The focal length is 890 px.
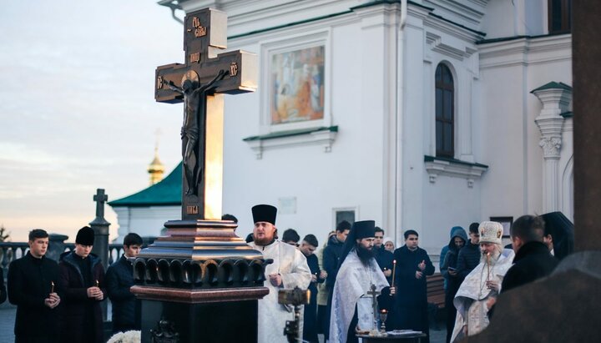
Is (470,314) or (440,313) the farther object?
(440,313)

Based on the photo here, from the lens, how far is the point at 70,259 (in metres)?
9.34

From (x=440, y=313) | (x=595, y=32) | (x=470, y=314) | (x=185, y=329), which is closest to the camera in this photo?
(x=595, y=32)

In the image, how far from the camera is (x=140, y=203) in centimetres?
2789

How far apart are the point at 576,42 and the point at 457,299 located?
6.05 meters

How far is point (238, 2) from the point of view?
22156 millimetres

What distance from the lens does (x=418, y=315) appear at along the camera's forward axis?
14461mm

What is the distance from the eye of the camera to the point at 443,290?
18.1m

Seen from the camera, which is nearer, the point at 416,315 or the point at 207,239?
the point at 207,239

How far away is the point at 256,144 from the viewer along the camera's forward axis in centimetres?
2159

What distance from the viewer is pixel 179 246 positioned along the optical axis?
5.75 metres

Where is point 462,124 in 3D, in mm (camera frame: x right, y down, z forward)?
(3909, -1125, 21500)

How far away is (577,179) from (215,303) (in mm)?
2968

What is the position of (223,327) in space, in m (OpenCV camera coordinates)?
(-0.49, 0.99, 5.68)

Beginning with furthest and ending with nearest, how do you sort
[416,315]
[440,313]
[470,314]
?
[440,313], [416,315], [470,314]

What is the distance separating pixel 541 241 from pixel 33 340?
5.36 meters

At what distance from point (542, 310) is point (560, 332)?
0.30 ft

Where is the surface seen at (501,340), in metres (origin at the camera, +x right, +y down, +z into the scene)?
(0.70, 0.59, 3.11)

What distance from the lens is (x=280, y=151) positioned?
69.5ft

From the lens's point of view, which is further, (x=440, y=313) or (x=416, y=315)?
(x=440, y=313)

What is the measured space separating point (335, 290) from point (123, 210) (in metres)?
17.6

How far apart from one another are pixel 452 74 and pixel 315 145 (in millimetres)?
3799

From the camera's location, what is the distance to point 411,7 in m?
19.4
